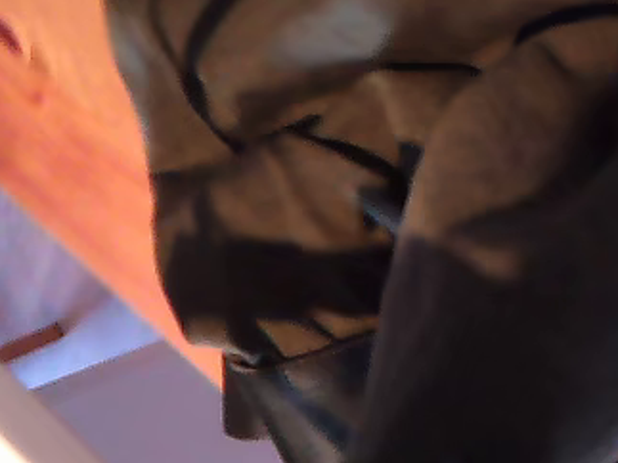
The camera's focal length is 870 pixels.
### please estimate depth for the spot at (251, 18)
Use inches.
7.9

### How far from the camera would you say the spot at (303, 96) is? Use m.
0.201

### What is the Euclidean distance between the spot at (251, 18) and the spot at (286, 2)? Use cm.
1.0

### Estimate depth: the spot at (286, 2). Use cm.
19.5

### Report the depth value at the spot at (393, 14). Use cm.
18.1

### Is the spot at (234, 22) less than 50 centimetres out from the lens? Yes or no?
yes

